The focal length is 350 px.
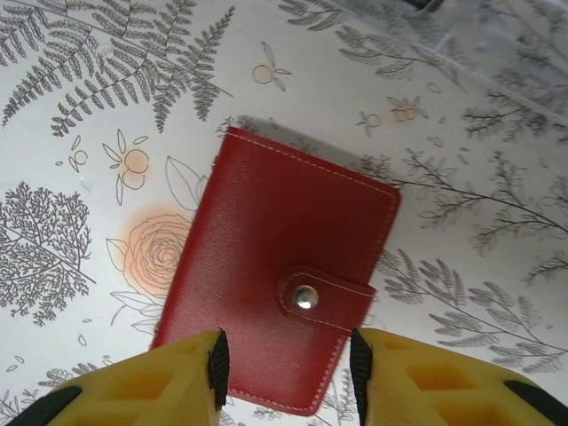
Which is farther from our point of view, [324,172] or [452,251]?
[452,251]

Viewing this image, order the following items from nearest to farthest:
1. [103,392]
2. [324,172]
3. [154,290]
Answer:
[103,392] < [324,172] < [154,290]

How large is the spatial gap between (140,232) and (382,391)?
12.3 centimetres

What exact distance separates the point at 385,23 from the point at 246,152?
0.084 meters

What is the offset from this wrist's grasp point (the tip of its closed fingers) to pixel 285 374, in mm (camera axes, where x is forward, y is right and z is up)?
(49, -2, -31)

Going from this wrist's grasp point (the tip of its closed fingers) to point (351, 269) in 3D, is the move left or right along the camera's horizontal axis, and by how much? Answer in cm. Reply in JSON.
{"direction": "right", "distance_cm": 2.5}

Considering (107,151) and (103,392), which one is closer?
(103,392)

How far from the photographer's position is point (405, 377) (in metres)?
0.065

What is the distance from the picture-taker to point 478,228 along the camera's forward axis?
158 millimetres

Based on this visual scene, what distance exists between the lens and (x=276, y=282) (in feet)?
0.448

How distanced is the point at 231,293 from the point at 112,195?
0.069 meters

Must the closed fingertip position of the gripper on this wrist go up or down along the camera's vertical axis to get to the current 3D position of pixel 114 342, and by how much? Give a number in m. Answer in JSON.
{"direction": "down", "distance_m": 0.024}

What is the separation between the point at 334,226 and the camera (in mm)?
137

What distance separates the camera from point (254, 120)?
15.1 cm

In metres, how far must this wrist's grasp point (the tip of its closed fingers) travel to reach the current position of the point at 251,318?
0.049

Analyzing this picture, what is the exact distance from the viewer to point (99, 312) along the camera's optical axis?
0.156m

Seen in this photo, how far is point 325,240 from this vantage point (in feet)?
0.451

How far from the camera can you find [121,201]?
15.2 cm

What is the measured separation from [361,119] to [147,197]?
3.95 inches

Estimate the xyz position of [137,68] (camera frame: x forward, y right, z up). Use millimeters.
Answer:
(148, -64, 62)

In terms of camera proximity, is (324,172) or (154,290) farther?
(154,290)

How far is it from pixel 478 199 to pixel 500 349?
0.073m

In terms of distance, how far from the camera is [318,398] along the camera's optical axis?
14.5 cm

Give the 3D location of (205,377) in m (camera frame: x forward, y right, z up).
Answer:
(0.070, -0.016, -0.033)

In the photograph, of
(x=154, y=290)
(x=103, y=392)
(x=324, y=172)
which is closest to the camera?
(x=103, y=392)

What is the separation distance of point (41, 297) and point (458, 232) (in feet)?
0.630

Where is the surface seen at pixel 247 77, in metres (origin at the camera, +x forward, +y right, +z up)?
(0.150, -0.017, 0.058)
